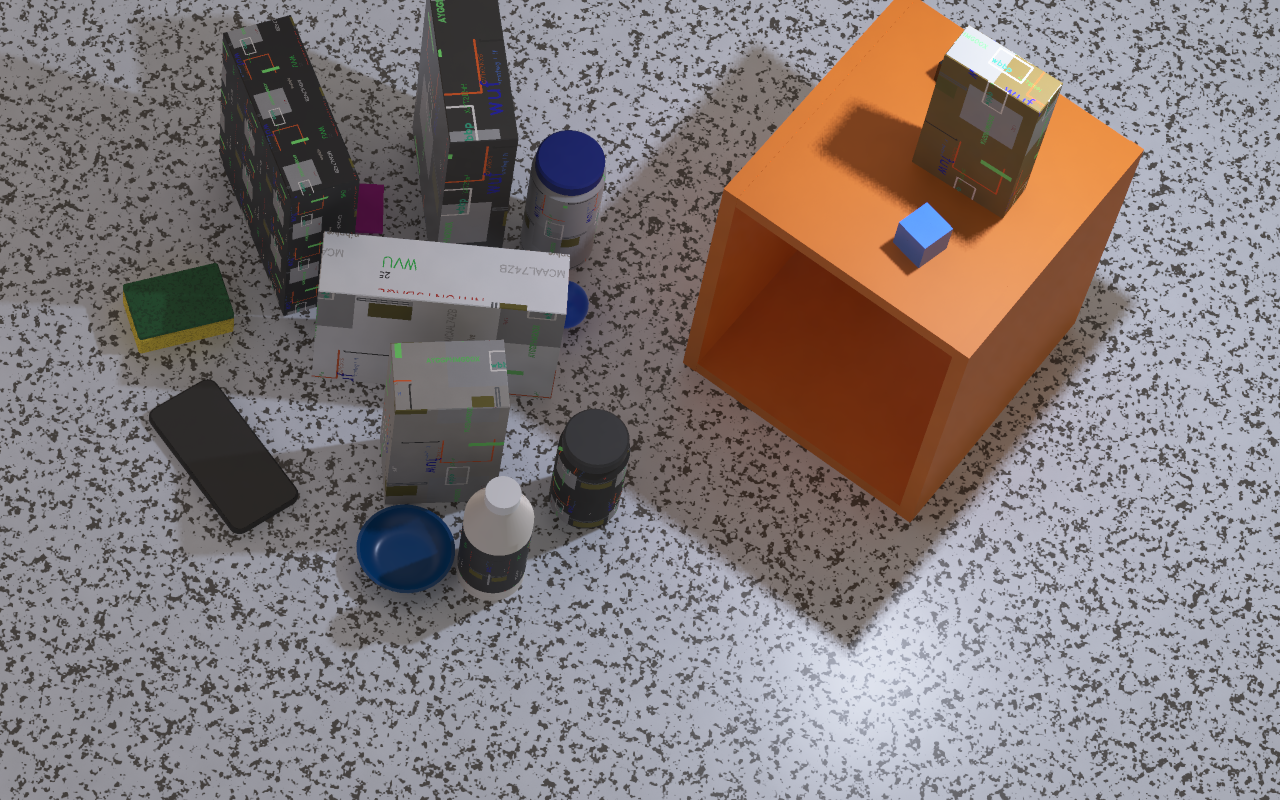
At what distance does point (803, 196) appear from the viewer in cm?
342.4

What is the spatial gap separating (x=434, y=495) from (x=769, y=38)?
0.585 m

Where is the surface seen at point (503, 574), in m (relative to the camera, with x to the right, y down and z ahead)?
(-0.115, 0.147, 3.503)

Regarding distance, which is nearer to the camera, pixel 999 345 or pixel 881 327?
pixel 999 345

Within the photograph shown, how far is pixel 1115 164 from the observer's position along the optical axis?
3471 millimetres

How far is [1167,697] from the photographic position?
357.0 cm

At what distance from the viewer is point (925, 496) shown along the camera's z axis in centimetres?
360.8

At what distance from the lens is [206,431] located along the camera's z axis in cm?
358.5

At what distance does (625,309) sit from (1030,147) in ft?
1.623

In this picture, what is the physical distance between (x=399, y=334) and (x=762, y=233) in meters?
0.324

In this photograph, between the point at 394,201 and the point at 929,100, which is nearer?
the point at 929,100

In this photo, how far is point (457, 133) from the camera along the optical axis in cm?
349.4

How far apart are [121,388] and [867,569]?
0.667 meters

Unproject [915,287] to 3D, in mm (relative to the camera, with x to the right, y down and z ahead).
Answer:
(225, -92, 3394)

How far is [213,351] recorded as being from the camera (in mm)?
3633

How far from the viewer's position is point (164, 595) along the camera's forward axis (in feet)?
11.535

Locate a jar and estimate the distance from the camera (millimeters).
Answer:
(564, 196), 3595 millimeters
